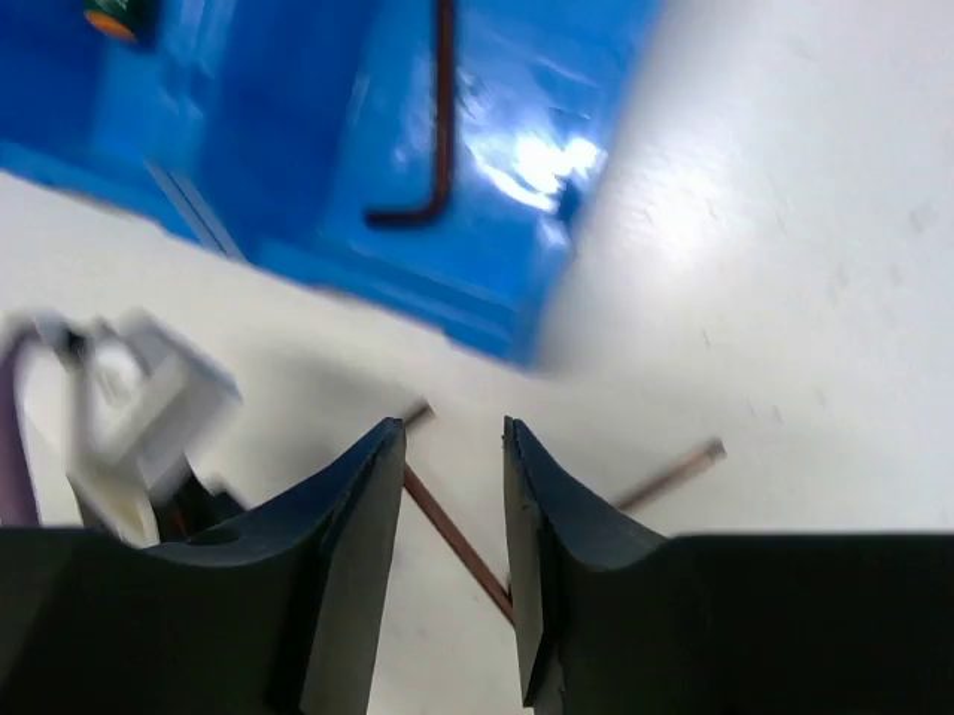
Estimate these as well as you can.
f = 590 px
How much more forward travel do the fingers need to be level with the hex key at column 444, row 67? Reply in plain English. Answer: Approx. 22.0cm.
The hex key at column 444, row 67, left of the hand or right of it? Reply in plain English. Answer: It's left for the hex key at column 444, row 67.
